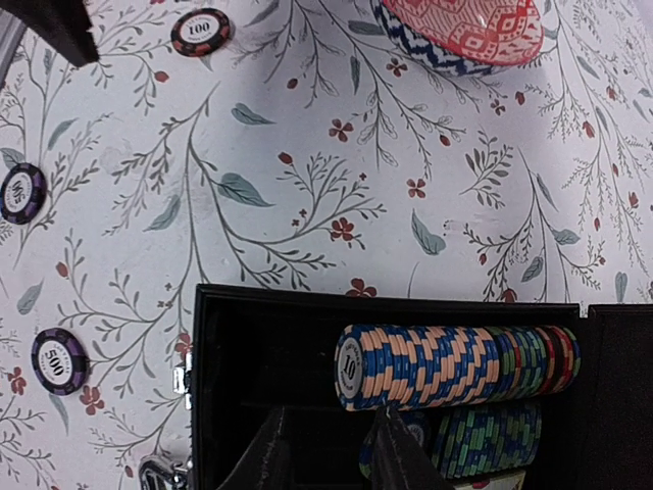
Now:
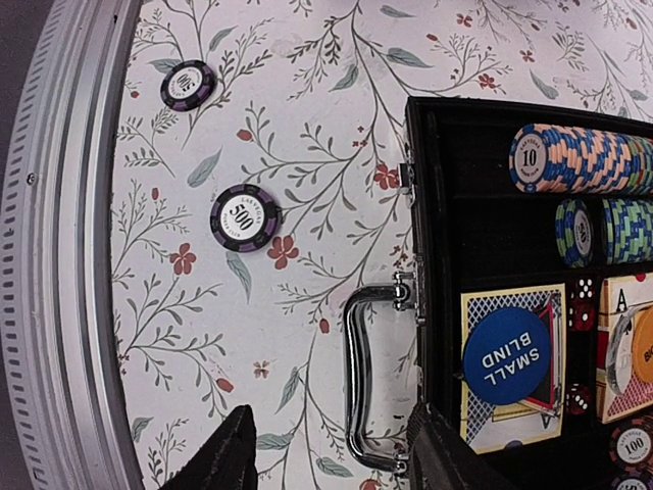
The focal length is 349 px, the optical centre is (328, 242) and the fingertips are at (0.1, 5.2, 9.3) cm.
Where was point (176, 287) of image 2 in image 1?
[13, 403]
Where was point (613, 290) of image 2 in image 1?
out of view
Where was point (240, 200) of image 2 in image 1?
[53, 346]
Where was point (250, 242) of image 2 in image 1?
[62, 388]
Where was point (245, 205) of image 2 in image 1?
[57, 351]
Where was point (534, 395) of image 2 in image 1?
out of view
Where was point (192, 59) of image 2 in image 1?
[28, 160]
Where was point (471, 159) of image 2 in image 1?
[286, 345]
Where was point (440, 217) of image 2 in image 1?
[205, 441]
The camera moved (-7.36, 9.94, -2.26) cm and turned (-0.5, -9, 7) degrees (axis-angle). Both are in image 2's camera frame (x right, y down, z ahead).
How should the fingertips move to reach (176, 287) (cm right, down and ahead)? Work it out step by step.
Match in image 1: (13, 403)
Lens distortion: too large to triangulate
Estimated depth: about 19.8 cm
Right of the camera: about -9.3 cm
Down from the camera: about 2.7 cm
Offset = (right, down, depth) - fingertips = (-9.3, 2.7, 19.8) - (0.1, 5.2, 9.3) = (-9.4, -2.5, 10.5) cm
Would closing now pinch that exact spot? no
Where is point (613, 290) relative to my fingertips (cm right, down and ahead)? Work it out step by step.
Match in image 1: out of view, so can't triangulate
Estimated depth: about 15.7 cm
Right of the camera: about 16.9 cm
Down from the camera: about 2.8 cm
Offset = (right, down, depth) - fingertips = (16.9, 2.8, 15.7) - (0.1, 5.2, 9.3) = (16.8, -2.4, 6.4) cm
Would closing now pinch that exact spot? no
